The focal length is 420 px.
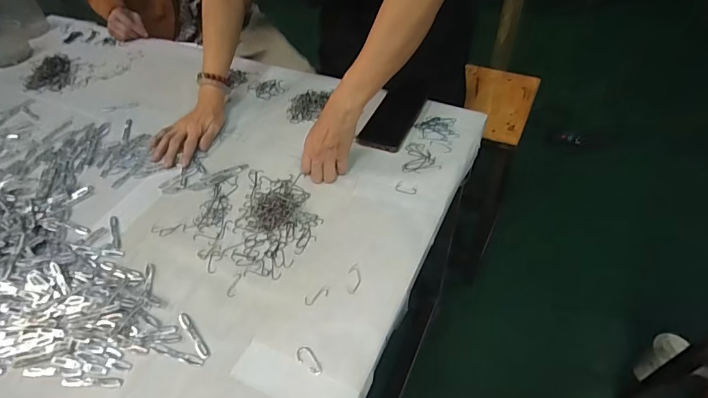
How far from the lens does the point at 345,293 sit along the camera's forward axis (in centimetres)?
53.0

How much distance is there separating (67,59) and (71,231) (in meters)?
0.598

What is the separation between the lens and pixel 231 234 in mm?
615

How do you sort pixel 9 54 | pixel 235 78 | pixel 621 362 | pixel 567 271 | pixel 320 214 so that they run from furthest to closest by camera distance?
pixel 567 271 > pixel 621 362 > pixel 9 54 > pixel 235 78 > pixel 320 214

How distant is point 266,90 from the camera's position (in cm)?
87.3

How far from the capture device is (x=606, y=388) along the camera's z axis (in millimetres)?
1231

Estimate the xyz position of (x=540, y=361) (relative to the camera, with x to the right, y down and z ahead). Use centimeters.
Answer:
(63.3, 55.0, 141.7)

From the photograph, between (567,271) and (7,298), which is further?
(567,271)

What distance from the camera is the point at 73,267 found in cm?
57.7

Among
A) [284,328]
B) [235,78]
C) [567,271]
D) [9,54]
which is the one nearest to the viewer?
[284,328]

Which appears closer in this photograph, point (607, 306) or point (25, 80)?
point (25, 80)

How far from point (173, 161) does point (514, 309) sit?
1313 mm

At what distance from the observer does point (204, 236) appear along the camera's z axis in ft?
2.020

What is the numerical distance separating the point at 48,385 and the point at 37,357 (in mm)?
39

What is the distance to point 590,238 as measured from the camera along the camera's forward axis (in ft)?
4.690

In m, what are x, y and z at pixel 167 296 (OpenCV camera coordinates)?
(-0.244, 0.128, 0.548)

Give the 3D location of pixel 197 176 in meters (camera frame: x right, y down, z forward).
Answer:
(-0.263, -0.037, 0.704)

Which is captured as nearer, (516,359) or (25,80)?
(25,80)

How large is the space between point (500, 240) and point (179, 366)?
139.6 centimetres

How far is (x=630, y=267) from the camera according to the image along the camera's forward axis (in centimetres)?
133.5

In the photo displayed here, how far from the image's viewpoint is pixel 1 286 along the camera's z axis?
0.552 m

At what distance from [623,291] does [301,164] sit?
1.149 m

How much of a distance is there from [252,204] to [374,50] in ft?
0.958
